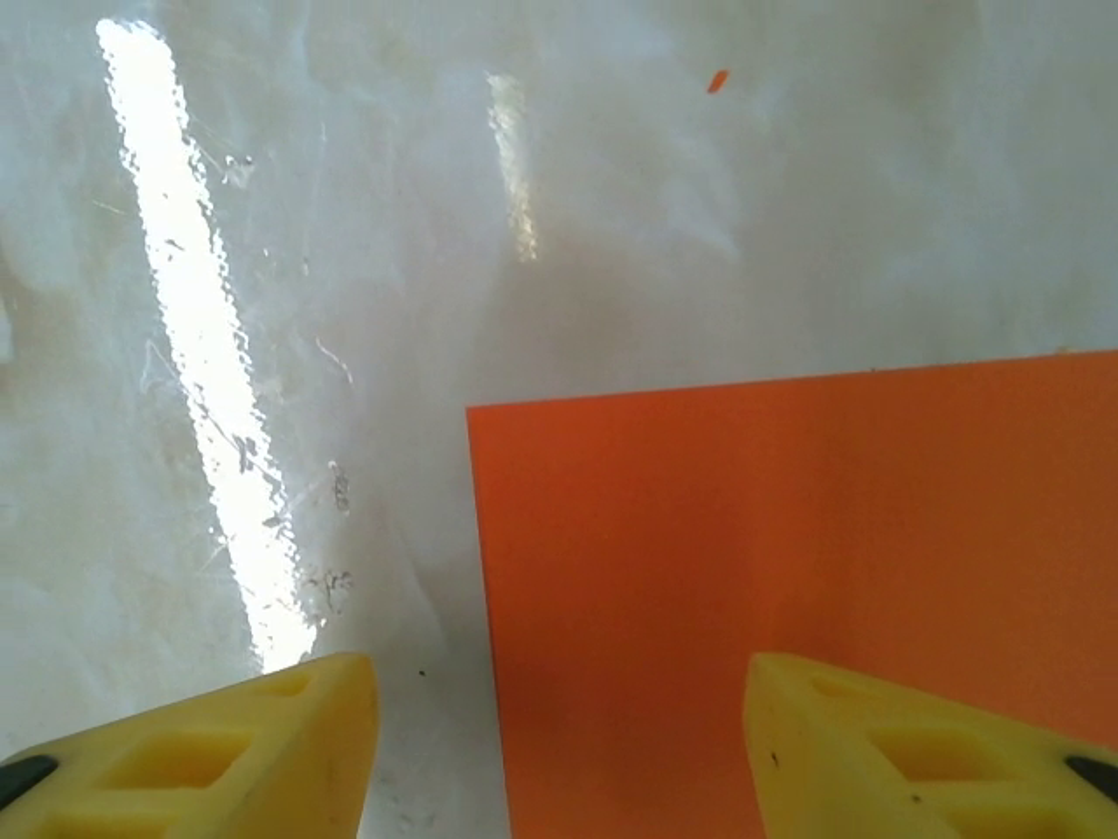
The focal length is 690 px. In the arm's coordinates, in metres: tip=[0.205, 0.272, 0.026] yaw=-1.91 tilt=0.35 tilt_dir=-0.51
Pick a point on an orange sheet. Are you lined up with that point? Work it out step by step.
Orange sheet: pixel (910, 525)
Going straight down, the gripper lands at: (555, 631)
Error right in the image ≈ 0.059 m
Error up in the image ≈ 0.017 m
Image right, in the arm's axes = (cos(yaw), sin(yaw)) = (cos(-1.91), sin(-1.91)) = (-0.333, -0.943)
Image up, in the arm's axes = (-sin(yaw), cos(yaw)) = (0.943, -0.333)
Move = error right × image right + error up × image up = 0.059 × (-0.333, -0.943) + 0.017 × (0.943, -0.333) = (-0.004, -0.061) m
Goal = tip + move = (0.205, 0.272) + (-0.004, -0.061) = (0.201, 0.211) m
Length of the move = √((-0.004)² + (-0.061)²) = 0.061 m
Lined up (within 0.02 m)? 0.061 ≥ 0.02, so no
